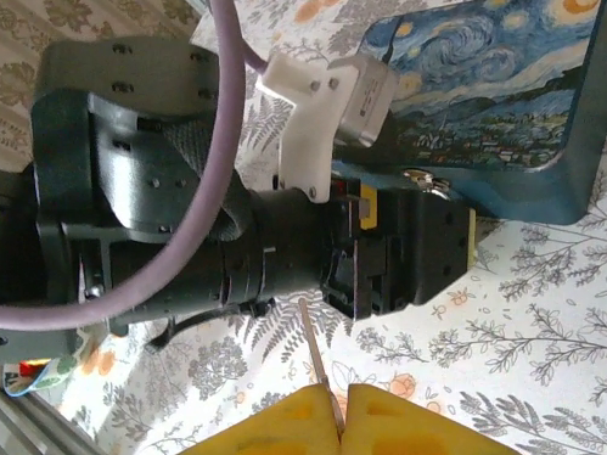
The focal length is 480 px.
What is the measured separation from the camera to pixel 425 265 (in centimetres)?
23.5

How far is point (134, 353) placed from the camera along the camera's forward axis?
0.517 meters

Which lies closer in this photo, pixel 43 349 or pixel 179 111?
pixel 179 111

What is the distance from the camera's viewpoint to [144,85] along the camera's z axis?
0.157 m

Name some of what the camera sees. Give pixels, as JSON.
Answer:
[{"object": "thin silvery key", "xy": [315, 353]}]

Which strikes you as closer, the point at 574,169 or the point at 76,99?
the point at 76,99

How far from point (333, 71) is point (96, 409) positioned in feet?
1.492

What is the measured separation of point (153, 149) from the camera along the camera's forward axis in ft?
0.502

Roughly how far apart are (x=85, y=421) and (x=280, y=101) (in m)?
0.411

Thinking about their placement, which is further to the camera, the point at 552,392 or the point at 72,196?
the point at 552,392

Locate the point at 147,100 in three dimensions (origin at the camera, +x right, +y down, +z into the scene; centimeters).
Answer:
(-4.9, -4.0, 15.2)

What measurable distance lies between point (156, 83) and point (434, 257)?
0.153 meters

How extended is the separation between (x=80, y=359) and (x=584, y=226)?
52.9 centimetres

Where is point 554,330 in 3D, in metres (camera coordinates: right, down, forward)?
(0.146, 0.060, 0.267)

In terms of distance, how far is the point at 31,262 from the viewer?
181 millimetres

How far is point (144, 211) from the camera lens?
167 mm

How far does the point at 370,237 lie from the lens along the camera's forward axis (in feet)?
0.797

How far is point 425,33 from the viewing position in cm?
32.9
